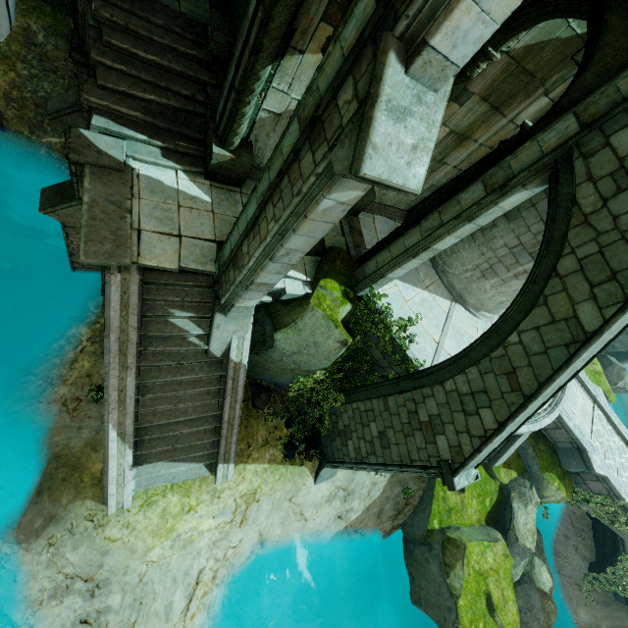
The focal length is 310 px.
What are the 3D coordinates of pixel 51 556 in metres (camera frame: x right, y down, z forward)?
(-6.21, 5.75, 7.43)

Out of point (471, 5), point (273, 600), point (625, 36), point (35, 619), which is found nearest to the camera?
point (471, 5)

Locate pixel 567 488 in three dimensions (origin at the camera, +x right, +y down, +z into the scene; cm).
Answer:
(1089, 748, 1348)

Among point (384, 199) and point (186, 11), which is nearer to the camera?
point (186, 11)

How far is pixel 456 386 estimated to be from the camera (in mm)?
6477

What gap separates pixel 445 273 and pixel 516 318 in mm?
6786

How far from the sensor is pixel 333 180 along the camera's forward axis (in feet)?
12.4

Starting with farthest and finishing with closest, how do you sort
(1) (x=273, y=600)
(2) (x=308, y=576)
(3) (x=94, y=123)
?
1. (2) (x=308, y=576)
2. (1) (x=273, y=600)
3. (3) (x=94, y=123)

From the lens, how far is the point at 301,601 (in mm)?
10938

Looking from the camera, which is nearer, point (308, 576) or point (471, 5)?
point (471, 5)

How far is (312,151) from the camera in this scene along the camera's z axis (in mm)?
3854

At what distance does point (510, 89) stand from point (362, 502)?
1380 centimetres

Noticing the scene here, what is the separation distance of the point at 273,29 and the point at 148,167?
4.00 m

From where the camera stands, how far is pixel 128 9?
7.12 m

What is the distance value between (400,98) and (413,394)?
6134 mm

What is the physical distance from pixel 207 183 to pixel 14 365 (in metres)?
7.61

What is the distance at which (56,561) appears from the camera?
7434 millimetres

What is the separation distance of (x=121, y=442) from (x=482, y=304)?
40.8 feet

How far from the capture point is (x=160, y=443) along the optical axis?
792 centimetres

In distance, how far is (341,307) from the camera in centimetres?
884

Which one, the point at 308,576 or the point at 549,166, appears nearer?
the point at 549,166

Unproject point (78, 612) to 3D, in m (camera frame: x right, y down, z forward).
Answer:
(-5.66, 7.20, 7.56)

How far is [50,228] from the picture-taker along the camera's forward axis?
10.8 metres
